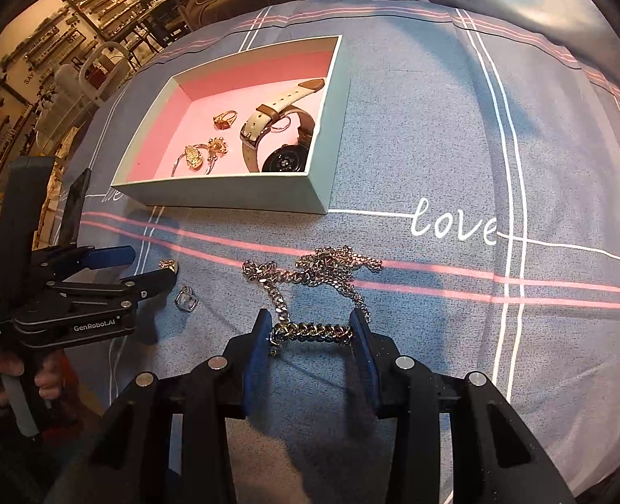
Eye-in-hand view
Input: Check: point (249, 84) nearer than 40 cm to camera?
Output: yes
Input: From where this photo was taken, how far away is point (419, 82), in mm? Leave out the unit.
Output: 171
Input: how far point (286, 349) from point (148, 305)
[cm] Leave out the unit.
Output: 13.2
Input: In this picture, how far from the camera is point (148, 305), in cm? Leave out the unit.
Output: 18.3
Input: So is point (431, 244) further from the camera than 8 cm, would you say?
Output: yes
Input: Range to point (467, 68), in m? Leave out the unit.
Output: 0.164
